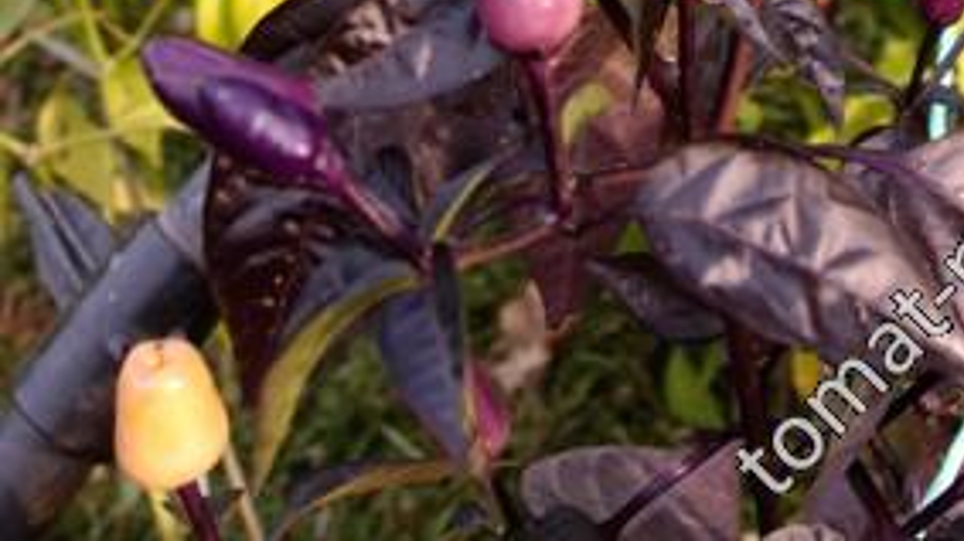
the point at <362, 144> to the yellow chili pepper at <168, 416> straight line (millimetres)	43
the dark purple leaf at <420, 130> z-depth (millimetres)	498
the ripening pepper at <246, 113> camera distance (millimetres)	447
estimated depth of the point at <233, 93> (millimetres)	448
